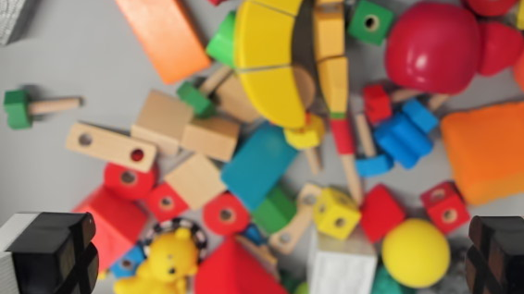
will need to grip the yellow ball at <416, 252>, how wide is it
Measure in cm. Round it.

6 cm

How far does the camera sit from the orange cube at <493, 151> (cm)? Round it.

40 cm

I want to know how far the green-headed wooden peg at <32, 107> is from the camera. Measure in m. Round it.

0.42 m

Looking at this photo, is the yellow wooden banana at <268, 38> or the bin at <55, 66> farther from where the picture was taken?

the bin

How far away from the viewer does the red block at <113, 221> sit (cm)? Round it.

42 cm

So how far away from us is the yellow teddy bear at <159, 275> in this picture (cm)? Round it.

44 cm

